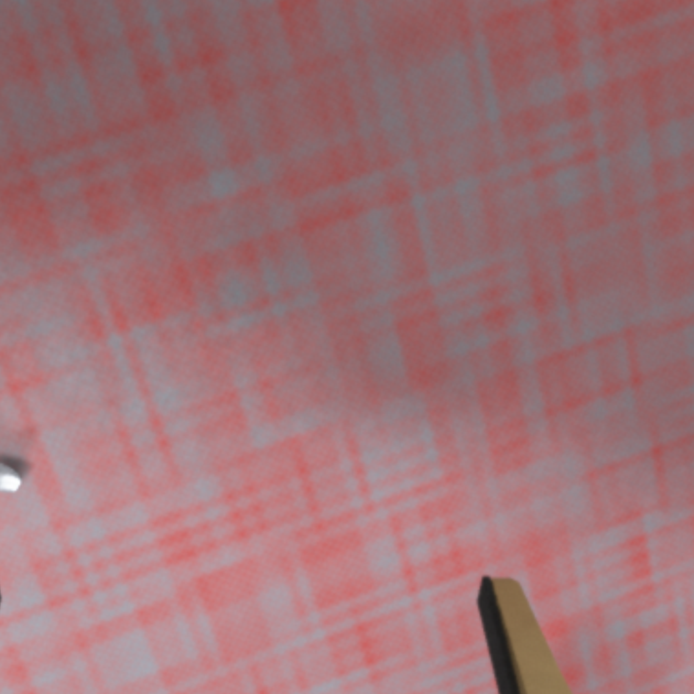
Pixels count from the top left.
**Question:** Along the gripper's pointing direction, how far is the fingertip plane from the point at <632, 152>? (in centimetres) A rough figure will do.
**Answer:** 13 cm

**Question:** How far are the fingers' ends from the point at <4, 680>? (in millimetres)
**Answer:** 133 mm

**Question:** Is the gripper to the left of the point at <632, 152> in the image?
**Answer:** yes

